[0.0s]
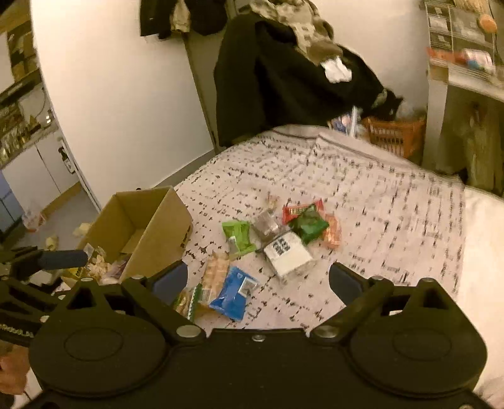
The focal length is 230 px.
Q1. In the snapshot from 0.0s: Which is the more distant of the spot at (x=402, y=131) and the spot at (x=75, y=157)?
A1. Looks like the spot at (x=75, y=157).

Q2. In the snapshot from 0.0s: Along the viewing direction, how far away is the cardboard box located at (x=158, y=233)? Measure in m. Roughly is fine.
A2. The camera is 0.32 meters from the cardboard box located at (x=158, y=233).

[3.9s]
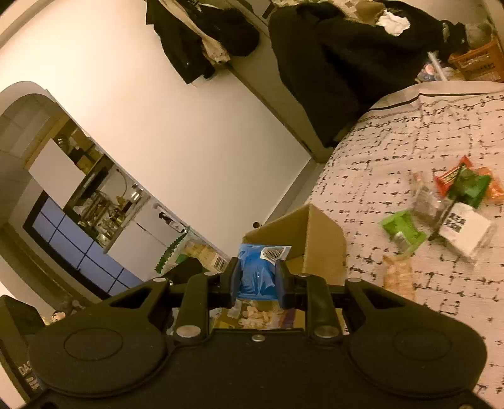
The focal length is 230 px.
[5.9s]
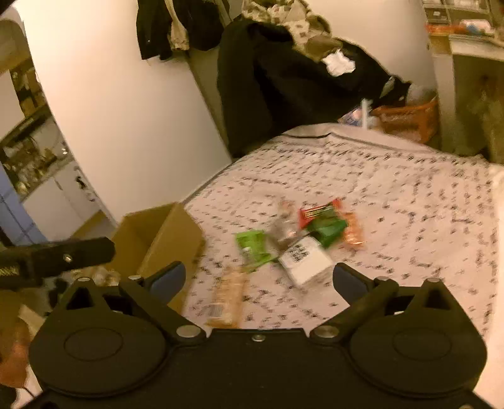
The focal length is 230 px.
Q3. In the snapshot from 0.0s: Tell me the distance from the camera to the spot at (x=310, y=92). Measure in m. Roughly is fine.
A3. The spot at (x=310, y=92) sits about 0.56 meters away.

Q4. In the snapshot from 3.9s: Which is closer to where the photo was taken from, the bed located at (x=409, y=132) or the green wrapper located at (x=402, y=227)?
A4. The green wrapper is nearer.

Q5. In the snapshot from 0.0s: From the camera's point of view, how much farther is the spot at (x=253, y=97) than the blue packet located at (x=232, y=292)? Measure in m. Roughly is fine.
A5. 0.27 meters, approximately.

